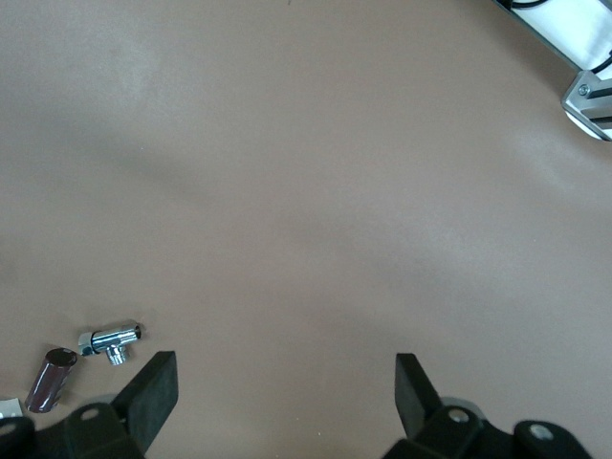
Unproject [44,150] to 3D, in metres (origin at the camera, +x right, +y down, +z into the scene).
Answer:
(-0.257, -0.081, 0.356)

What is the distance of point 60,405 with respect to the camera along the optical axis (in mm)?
412

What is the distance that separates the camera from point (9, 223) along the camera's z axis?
36.6cm

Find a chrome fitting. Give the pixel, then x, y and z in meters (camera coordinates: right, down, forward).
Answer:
(112, 338), at (-0.205, 0.110, 0.384)

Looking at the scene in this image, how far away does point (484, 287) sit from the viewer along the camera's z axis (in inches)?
17.25

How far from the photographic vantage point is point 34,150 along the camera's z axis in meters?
0.355

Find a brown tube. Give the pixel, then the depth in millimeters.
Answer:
(49, 380), 380 millimeters

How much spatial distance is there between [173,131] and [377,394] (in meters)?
0.380

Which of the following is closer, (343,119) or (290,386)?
(343,119)

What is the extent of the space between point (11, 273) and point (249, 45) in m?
0.333

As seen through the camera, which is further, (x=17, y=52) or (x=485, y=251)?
(x=485, y=251)

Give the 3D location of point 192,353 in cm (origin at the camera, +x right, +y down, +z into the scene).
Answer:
(-13.1, 13.5, 41.6)

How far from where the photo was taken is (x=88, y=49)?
1.124 feet

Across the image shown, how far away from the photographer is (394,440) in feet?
1.544

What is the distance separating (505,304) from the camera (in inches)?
17.57

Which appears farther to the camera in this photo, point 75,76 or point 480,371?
point 480,371

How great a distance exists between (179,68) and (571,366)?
584 millimetres

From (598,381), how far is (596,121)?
0.336 m

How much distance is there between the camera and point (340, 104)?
0.377 m
